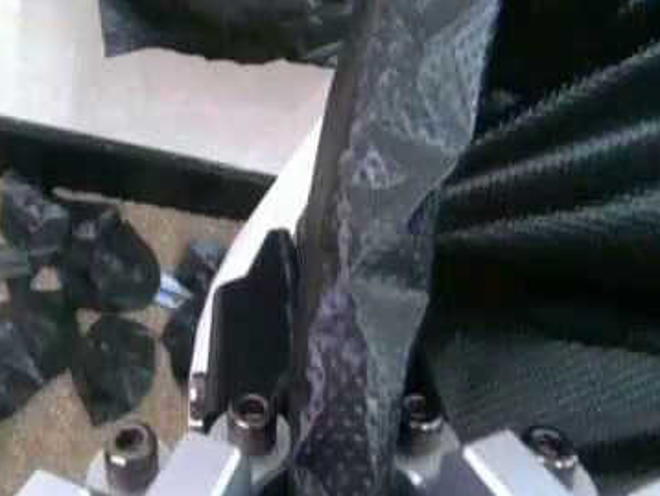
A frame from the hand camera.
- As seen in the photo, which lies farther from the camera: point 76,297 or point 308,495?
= point 76,297
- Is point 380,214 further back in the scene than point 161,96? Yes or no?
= no
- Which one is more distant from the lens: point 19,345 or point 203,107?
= point 203,107
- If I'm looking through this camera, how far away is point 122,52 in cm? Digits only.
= 33.2
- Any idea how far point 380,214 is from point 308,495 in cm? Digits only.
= 3.3
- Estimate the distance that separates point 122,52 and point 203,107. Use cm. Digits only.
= 18.5
